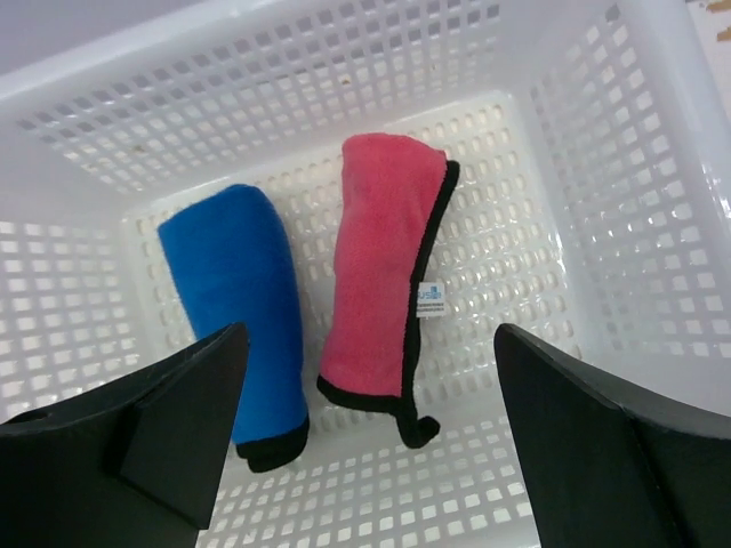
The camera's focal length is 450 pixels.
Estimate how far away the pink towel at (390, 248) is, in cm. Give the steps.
Actual size ≈ 14.5 cm
Endpoints: (378, 411), (399, 136)
Size in the image = sqrt((399 - 378)^2 + (411 - 136)^2) = 276 px
Distance = focal length * actual size / size in the image = 450 * 14.5 / 276 = 23.6 cm
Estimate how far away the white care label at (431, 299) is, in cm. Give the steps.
Actual size ≈ 2.1 cm
Endpoints: (431, 282), (431, 316)
Size in the image = 316 - 282 = 34 px
Distance = focal length * actual size / size in the image = 450 * 2.1 / 34 = 27.8 cm
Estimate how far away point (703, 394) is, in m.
0.202
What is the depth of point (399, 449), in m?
0.271
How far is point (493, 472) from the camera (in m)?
0.229
